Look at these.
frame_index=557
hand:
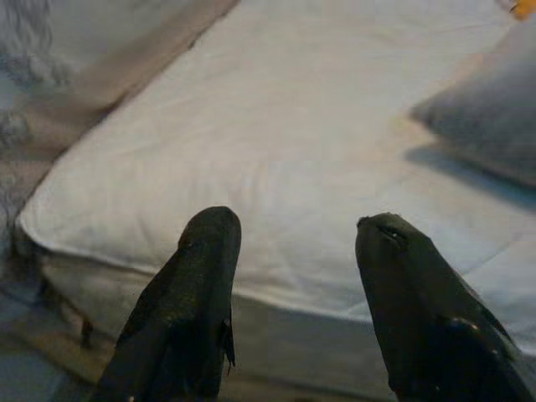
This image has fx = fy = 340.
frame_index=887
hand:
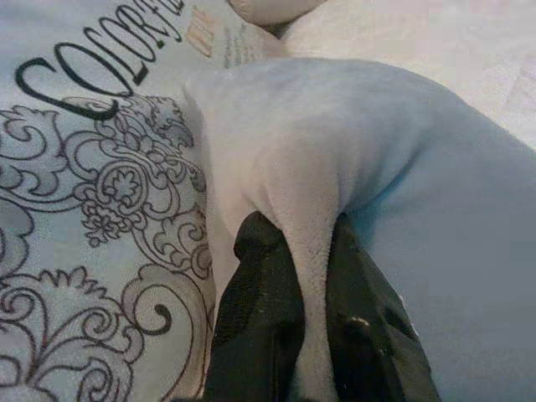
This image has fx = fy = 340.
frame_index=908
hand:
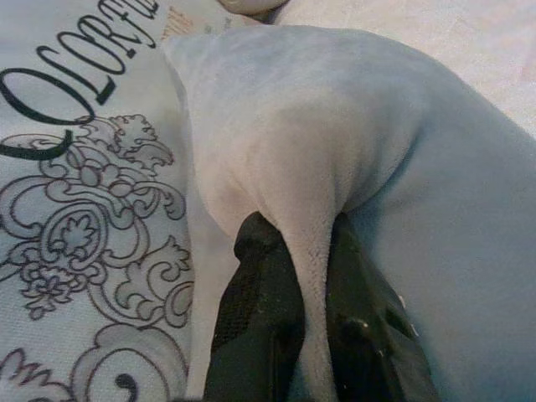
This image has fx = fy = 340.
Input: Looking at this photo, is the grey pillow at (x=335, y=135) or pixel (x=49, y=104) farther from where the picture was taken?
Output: Pixel (x=49, y=104)
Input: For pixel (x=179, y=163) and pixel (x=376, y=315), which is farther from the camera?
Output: Pixel (x=179, y=163)
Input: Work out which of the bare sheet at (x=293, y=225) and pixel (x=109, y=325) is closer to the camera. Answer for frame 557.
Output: The bare sheet at (x=293, y=225)
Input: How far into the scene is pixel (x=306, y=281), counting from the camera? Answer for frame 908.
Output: 6.8 centimeters
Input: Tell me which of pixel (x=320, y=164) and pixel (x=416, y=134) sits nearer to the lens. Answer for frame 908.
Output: Pixel (x=320, y=164)
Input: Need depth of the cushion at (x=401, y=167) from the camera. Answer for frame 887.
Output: 11.6 centimeters
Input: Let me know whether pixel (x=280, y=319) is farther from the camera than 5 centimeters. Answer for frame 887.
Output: Yes
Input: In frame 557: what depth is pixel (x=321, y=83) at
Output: 58.2 centimeters
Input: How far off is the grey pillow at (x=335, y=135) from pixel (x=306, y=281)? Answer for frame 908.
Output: 4.1 centimeters
